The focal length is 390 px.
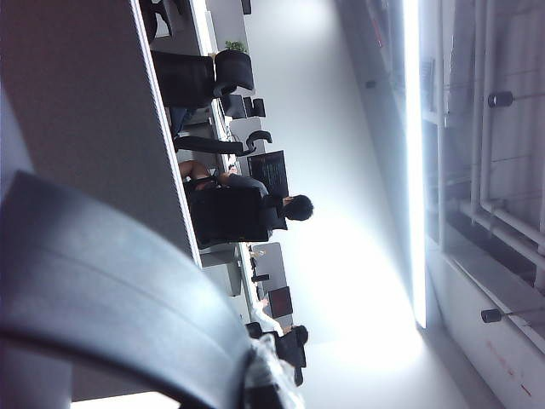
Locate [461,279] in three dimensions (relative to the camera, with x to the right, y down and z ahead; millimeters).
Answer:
(1782, 743, 3775)

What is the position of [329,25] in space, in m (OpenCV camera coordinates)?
(0.625, -2.150, 4.697)

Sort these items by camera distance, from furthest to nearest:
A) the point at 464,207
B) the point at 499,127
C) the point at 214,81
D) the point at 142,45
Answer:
1. the point at 464,207
2. the point at 499,127
3. the point at 214,81
4. the point at 142,45

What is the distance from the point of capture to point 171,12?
9.505 feet

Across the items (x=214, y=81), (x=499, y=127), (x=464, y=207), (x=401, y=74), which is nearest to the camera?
(x=214, y=81)

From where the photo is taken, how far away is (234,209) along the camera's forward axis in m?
2.942

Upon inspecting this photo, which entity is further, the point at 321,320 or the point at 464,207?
the point at 321,320

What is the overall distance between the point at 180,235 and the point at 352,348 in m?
4.423

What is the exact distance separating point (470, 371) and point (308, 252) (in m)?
2.047

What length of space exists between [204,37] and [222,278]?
7.442ft

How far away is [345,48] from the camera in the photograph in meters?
4.735

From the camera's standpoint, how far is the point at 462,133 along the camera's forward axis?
3681 mm

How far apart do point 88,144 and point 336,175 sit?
4.552m

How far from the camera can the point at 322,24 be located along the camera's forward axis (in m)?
4.694

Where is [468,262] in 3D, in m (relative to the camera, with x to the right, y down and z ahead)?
(1.827, 0.568, 3.716)

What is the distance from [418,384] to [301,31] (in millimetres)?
4118

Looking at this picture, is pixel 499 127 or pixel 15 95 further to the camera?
pixel 499 127

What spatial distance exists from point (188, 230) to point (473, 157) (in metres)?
3.710

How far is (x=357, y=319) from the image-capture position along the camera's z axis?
462.3 centimetres

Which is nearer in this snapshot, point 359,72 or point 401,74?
point 401,74

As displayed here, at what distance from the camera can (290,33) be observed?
4.698m

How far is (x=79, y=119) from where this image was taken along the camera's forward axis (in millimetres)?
295

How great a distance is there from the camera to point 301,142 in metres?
4.763
